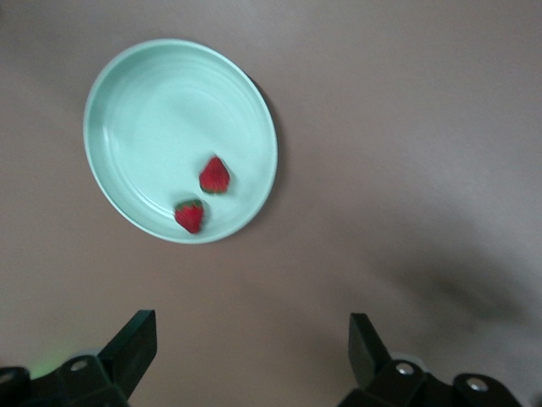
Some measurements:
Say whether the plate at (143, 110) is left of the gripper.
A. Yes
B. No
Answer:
A. Yes
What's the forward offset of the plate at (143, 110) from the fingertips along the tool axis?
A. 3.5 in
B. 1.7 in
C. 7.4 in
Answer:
C. 7.4 in
